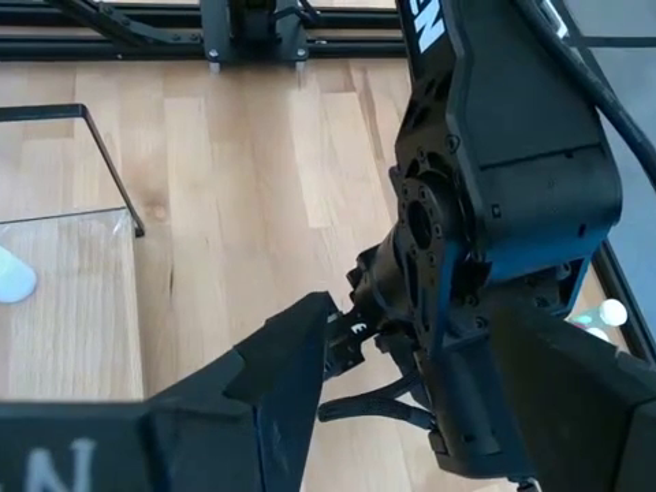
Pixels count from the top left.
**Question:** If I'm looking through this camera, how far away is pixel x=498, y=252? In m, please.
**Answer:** 0.146 m

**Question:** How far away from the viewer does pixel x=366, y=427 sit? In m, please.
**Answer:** 0.412 m

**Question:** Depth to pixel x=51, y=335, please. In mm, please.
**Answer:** 367 mm

